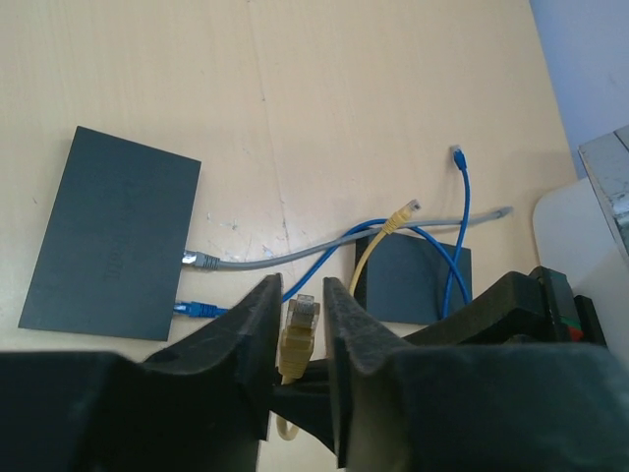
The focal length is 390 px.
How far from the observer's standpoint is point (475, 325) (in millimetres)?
136

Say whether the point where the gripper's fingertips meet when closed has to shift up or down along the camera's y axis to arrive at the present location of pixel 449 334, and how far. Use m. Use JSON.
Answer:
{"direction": "down", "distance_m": 0.019}

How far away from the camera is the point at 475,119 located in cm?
58.4

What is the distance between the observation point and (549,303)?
5.02 inches

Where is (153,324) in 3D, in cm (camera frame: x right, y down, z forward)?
(-12.9, 6.6, 30.1)

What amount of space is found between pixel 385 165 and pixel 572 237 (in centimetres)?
28.9

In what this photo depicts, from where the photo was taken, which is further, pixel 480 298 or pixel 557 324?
pixel 480 298

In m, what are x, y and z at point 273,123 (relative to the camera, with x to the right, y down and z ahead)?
(-0.047, -0.127, 0.414)

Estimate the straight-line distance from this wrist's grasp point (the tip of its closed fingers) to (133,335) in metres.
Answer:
0.206

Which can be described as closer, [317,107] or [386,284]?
[386,284]

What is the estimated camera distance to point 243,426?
8.5 centimetres

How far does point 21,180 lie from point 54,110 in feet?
0.216

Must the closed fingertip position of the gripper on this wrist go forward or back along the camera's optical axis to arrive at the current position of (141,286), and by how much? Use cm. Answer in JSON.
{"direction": "forward", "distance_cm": 15.3}

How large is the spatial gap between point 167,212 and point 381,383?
0.312 metres

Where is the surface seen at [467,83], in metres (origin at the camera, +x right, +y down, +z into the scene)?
(0.234, -0.247, 0.595)

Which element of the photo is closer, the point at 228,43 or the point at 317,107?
the point at 228,43

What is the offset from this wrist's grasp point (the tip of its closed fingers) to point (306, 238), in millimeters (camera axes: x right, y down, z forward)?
(-6, -19, 257)

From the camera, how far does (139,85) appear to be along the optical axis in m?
0.354

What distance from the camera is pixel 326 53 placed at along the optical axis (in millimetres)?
470

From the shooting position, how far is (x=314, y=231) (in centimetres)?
41.3

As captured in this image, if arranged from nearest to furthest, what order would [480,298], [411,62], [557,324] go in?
[557,324], [480,298], [411,62]

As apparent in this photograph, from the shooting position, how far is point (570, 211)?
0.538m

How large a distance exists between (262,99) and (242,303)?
34.8 cm

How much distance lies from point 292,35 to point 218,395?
47.0 cm

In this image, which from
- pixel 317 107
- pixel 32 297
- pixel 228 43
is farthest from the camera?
pixel 317 107

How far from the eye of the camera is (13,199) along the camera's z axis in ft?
0.959
